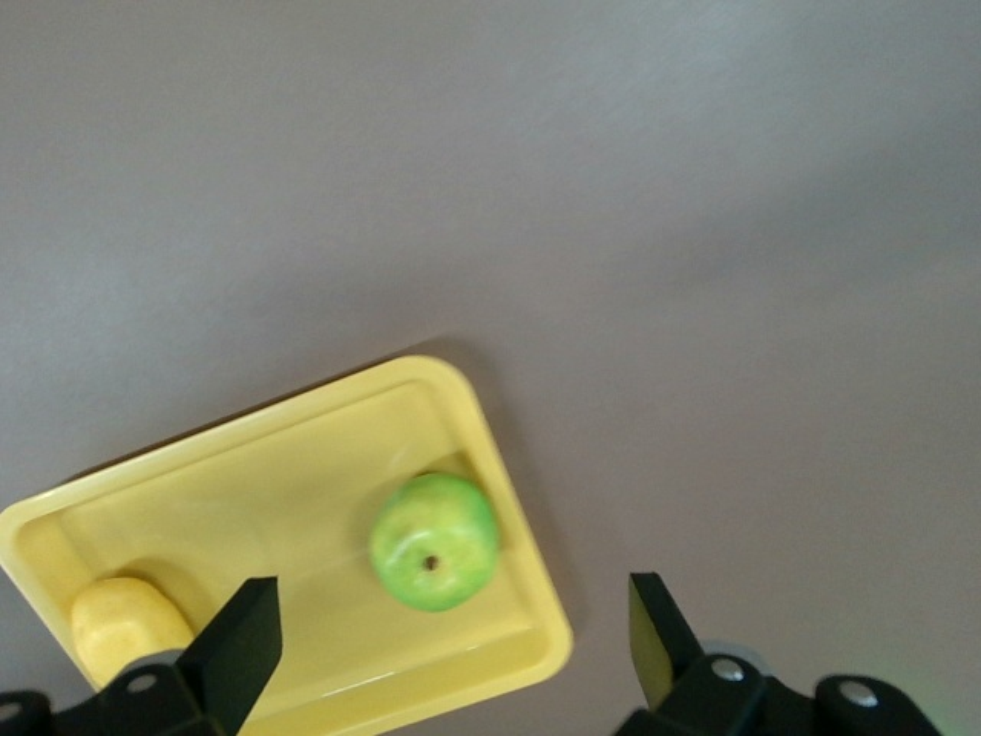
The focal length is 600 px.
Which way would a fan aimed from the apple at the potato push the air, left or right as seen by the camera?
left
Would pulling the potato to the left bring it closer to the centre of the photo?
no
